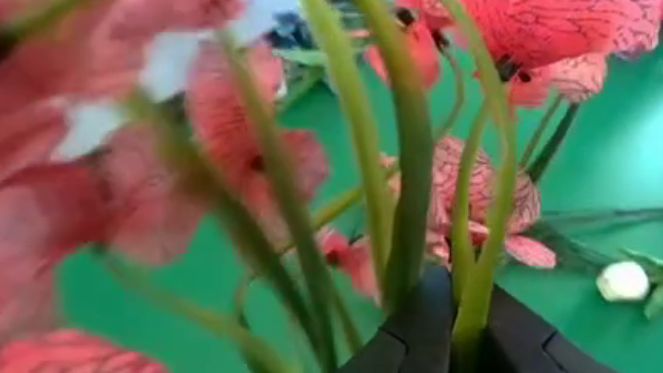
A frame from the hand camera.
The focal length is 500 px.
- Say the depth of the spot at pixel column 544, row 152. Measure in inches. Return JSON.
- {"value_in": 20.8}
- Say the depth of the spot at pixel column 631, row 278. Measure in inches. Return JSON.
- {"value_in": 16.5}
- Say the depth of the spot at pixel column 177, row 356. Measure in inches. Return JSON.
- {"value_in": 15.0}
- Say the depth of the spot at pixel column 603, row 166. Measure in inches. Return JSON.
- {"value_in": 20.5}
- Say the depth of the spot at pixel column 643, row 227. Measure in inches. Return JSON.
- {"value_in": 18.7}
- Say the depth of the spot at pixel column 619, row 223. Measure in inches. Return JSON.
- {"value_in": 18.8}
